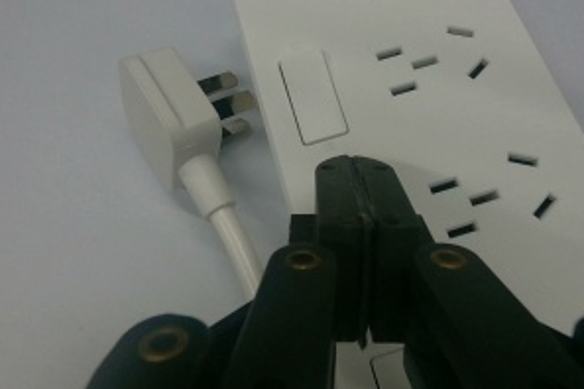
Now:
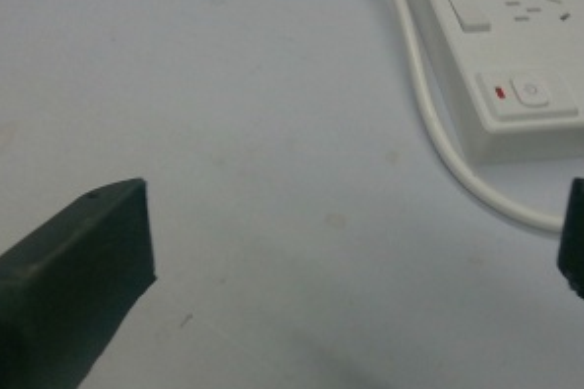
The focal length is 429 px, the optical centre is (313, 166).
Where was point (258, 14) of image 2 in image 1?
[16, 353]
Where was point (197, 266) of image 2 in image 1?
out of view
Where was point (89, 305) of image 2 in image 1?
on the gripper
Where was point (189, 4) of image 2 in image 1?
out of view
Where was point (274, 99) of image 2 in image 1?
out of view
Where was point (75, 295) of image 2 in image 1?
on the gripper
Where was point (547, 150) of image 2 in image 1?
out of view
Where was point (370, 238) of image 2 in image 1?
out of view
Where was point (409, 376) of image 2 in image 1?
out of view
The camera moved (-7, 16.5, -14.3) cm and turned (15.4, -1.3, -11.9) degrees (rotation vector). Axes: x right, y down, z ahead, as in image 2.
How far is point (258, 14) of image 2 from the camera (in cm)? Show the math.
Match in image 1: (16, 353)
Lens distortion: small
Without the rotation = (16, 353) rotated by (-15.4, 1.3, 11.9) degrees = (-62, 427)
Disparity in y = 427 - 14 = 413 px
Pixels from centre = 427 - 166 = 261 px
Depth = (focal length * move down - pixels from centre * move ahead) / disparity = (429 * 16.5 - 261 * (-14.3)) / 413 = (7078.5 - (-3732.3)) / 413 = 10810.8 / 413 = 26.2 cm
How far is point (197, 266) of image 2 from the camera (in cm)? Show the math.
Match in image 1: out of view, so can't triangulate
Depth ~ 16.9 cm
